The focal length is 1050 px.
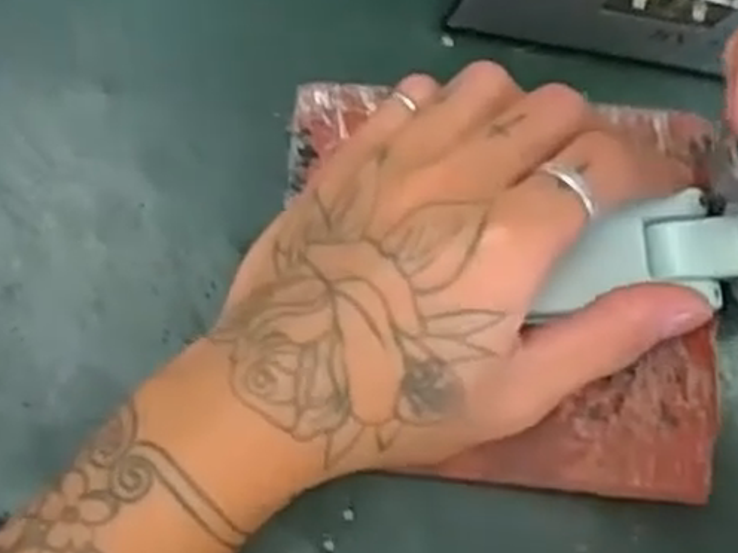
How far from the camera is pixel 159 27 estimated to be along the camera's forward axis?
0.399 m

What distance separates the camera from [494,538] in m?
0.393

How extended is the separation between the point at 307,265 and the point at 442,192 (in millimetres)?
46

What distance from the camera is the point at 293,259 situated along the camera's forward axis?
322 mm

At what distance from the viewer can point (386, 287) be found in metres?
0.300

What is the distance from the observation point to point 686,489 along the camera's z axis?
371 mm

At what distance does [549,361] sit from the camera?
12.75 inches

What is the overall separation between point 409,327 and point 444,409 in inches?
1.09

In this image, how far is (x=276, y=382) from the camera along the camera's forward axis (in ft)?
1.008

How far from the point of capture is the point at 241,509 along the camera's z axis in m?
0.309

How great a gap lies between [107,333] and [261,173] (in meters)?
0.086

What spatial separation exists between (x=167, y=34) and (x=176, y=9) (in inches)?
0.44

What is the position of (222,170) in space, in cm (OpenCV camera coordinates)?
(-5.8, -4.1, 40.2)

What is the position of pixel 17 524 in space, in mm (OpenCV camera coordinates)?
(-109, 76, 316)

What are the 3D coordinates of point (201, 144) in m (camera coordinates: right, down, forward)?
(-0.066, -0.051, 0.400)

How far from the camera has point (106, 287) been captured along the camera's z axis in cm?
39.0
